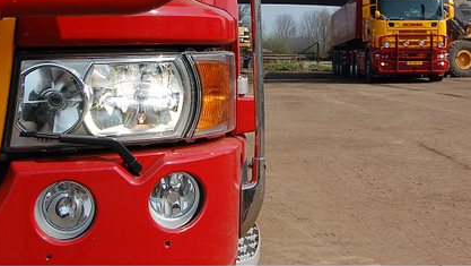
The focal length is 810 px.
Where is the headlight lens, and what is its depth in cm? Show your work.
Pixel: (124, 97)
Edge pixels: (16, 104), (233, 91)
Span in pixels = sqrt((233 - 16)^2 + (104 - 91)^2) = 217 px
Actual span: about 53.5 cm
Depth = focal length * actual span / span in pixels = 810 * 53.5 / 217 = 199.7 cm
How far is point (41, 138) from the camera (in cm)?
197.6
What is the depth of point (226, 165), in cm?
201.0
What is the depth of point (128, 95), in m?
2.003
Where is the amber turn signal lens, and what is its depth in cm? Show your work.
Pixel: (215, 94)
Edge pixels: (214, 127), (215, 61)
Span in pixels = sqrt((215 - 214)^2 + (127 - 61)^2) = 66 px
Actual span: about 16.5 cm
Depth = focal length * actual span / span in pixels = 810 * 16.5 / 66 = 202.5 cm
